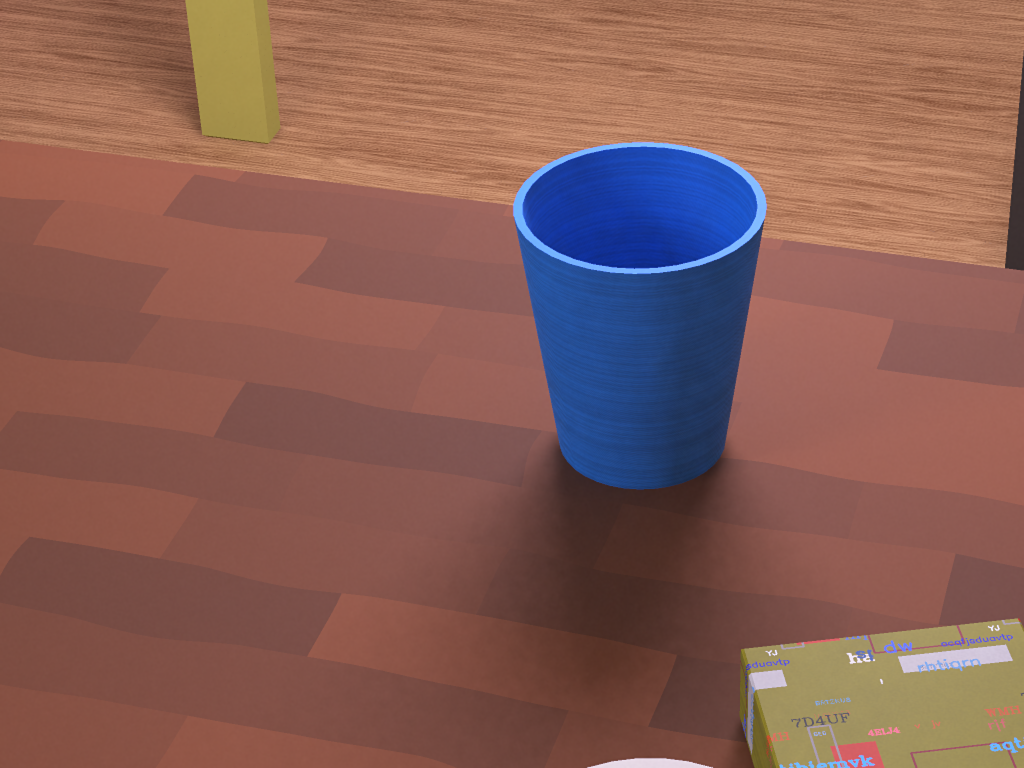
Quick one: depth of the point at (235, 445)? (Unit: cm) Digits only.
90.0

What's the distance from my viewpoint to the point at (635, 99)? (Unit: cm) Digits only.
301.7

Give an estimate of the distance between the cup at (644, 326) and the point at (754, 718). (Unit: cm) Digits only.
14.2

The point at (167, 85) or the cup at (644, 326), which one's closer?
cup at (644, 326)

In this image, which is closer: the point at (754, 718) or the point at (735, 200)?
point at (754, 718)

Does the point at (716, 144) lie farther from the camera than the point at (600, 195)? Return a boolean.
true

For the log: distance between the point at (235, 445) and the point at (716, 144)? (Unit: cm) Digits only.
207.2

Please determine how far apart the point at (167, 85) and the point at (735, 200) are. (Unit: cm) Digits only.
231.0

